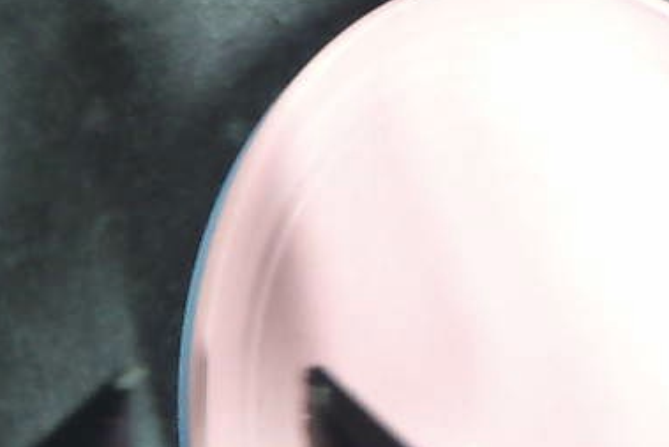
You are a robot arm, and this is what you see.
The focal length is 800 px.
Operator: I need to know whether the pink plate located at x=496, y=214 is less than 20 cm from the hand's fingertips.
A) No
B) Yes
Robot: B) Yes
